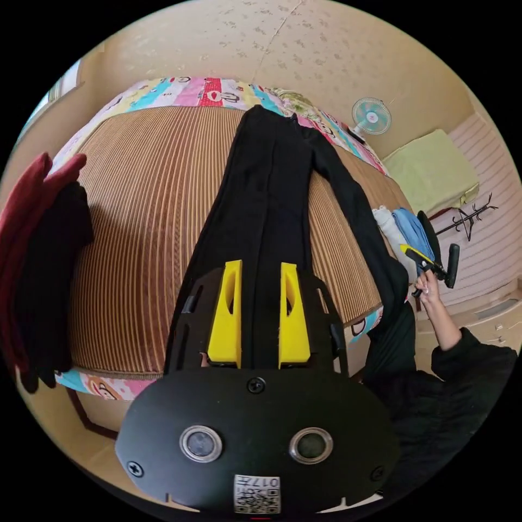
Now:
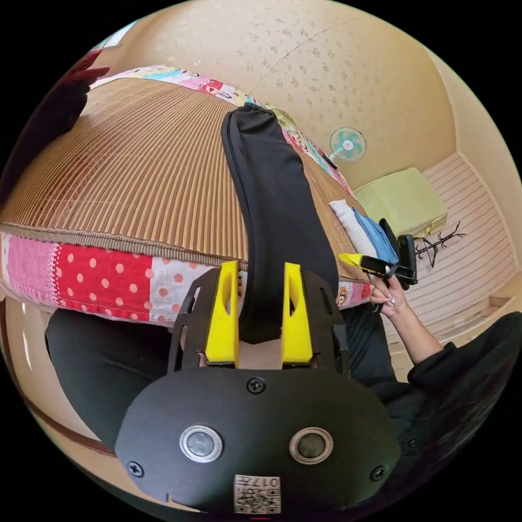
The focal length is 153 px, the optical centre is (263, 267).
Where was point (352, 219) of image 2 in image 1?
[392, 228]
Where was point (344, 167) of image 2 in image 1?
[372, 140]
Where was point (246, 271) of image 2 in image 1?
hidden
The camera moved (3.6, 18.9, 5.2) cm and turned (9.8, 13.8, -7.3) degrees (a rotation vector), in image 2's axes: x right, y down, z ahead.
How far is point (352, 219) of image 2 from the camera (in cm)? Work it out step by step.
Same point in image 1: (392, 228)
Lens distortion: too large to triangulate
Estimated depth ≈ 55.9 cm
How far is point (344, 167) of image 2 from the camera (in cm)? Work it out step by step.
Same point in image 1: (372, 140)
Lens distortion: too large to triangulate
Estimated depth ≈ 173.8 cm
